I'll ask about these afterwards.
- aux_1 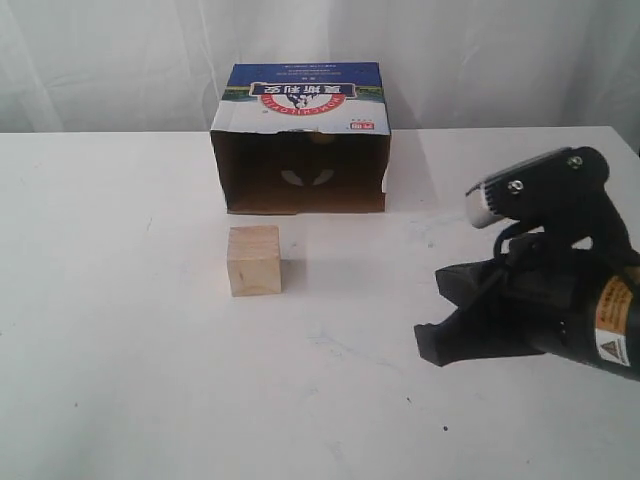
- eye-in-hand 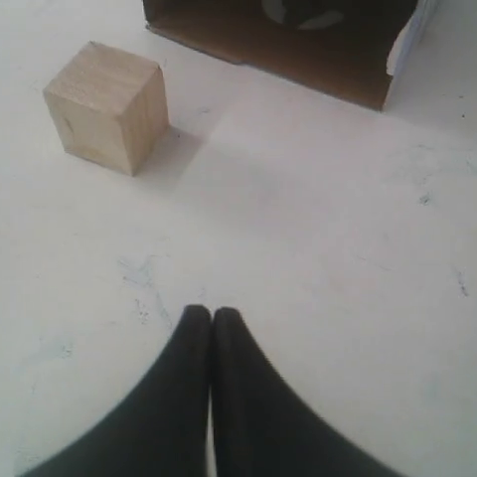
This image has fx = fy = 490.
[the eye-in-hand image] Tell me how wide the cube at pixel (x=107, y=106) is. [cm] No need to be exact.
About 10 centimeters.
